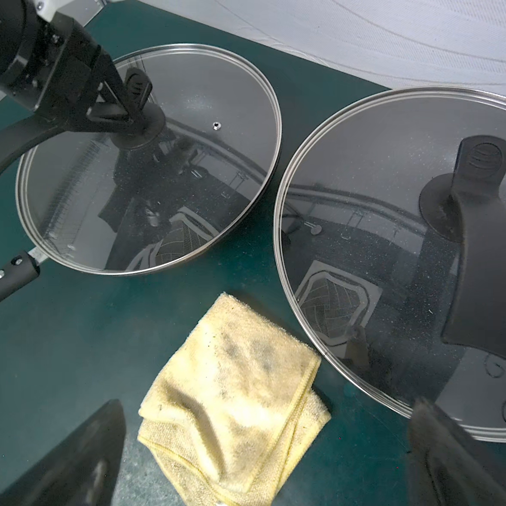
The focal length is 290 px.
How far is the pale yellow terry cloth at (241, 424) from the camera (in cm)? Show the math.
True size ~ 16.2 cm
Edge pixels: (161, 370), (298, 462)
Size in pixels = sqrt((298 - 161)**2 + (462 - 370)**2) = 165 px
Depth = focal length * true size / size in pixels = 290 * 16.2 / 165 = 28.5 cm
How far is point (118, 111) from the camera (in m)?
0.275
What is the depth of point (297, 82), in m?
0.469
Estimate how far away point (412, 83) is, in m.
0.427
